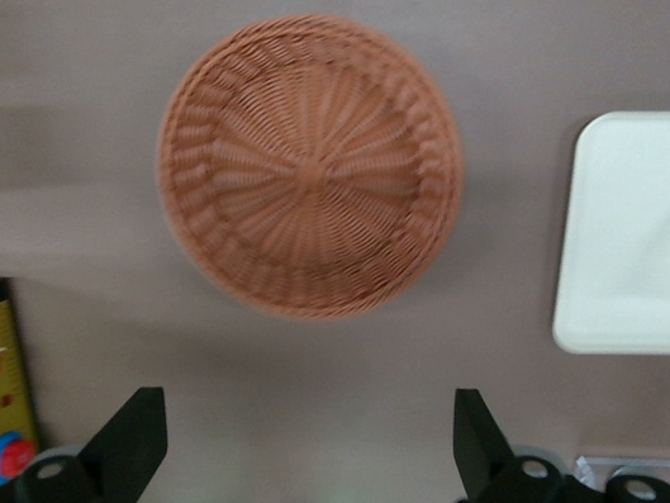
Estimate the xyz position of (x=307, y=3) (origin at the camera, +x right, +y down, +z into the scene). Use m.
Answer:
(-0.027, -0.241, 0.470)

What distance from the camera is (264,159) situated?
0.512m

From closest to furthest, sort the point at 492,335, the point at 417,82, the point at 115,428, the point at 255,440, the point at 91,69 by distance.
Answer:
the point at 115,428, the point at 417,82, the point at 91,69, the point at 492,335, the point at 255,440

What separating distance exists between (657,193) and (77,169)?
2.041 ft

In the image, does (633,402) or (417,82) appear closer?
(417,82)

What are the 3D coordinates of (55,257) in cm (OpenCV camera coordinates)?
(-32.7, 0.7, 58.2)

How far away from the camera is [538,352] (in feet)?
1.875

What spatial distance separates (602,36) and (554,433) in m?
0.460

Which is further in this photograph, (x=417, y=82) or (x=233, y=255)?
(x=233, y=255)

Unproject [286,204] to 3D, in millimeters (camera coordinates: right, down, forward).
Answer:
(-51, -50, 526)

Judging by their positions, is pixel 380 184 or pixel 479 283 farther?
pixel 479 283

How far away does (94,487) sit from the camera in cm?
10.8

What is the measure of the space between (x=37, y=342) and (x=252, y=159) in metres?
0.369

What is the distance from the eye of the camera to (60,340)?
0.618 metres

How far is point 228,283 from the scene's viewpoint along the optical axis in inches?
20.32

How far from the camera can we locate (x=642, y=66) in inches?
18.19

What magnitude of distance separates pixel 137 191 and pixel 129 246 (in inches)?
2.61

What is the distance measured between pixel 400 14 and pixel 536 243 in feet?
0.911

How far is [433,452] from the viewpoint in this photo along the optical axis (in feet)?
2.064

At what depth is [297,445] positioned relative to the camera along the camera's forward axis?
642 millimetres

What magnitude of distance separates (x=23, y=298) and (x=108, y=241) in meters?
0.139

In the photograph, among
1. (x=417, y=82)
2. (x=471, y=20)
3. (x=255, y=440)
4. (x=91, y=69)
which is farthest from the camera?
(x=255, y=440)

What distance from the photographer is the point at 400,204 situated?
0.514 m
